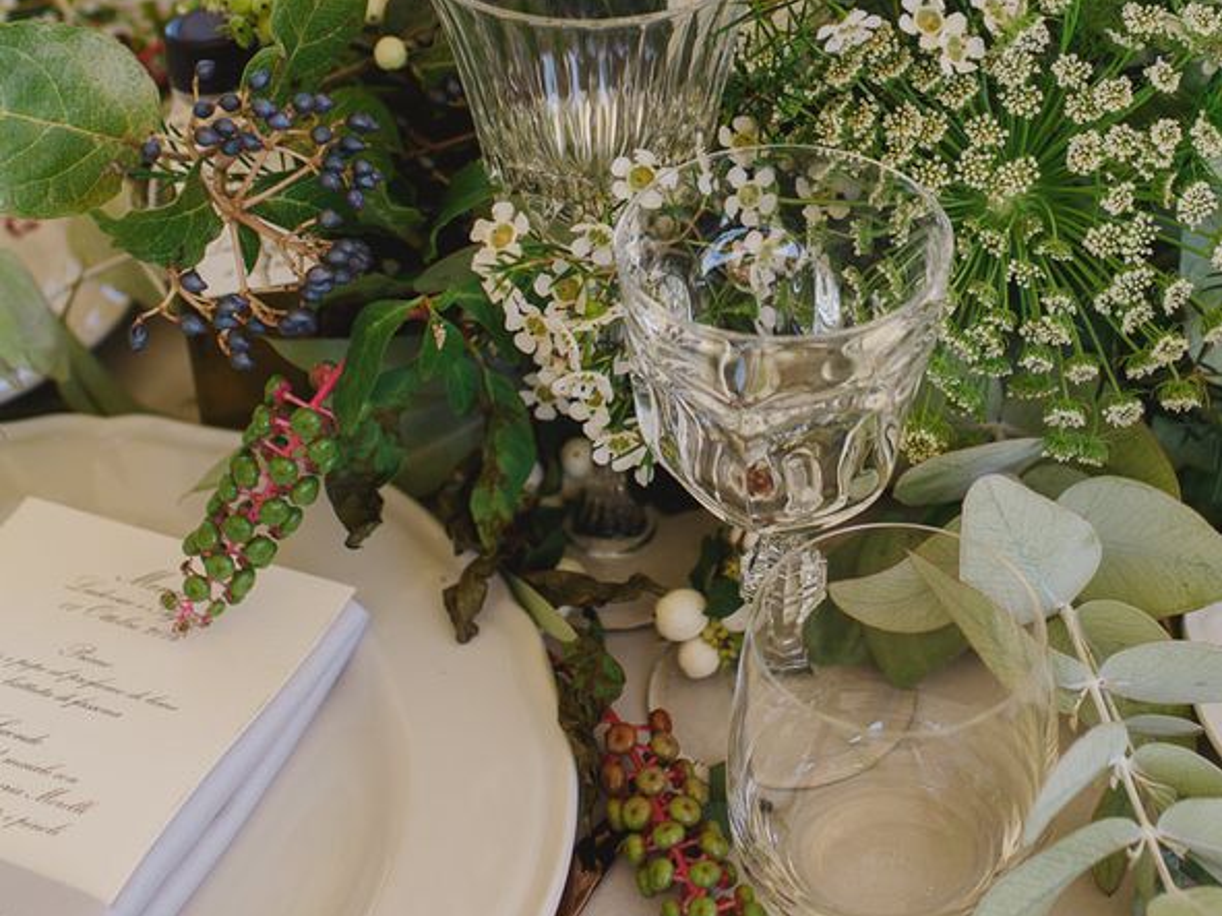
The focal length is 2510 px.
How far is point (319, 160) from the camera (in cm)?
64.2
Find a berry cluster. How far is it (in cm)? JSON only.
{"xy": [263, 211], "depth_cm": 65.7}
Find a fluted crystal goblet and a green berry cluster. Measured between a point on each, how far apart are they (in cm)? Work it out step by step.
Fluted crystal goblet: at (780, 327), depth ≈ 64.6 cm
Green berry cluster: at (257, 501), depth ≈ 63.3 cm
Offset across the image ≈ 13.8 cm
Depth offset = 64.6 - 63.3 = 1.3 cm
Distance = √(offset across the image² + depth offset²) = √(13.8² + 1.3²) = 13.9 cm
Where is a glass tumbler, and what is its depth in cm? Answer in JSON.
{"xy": [881, 739], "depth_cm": 61.1}
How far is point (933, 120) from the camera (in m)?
0.649
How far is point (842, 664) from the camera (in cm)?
62.7
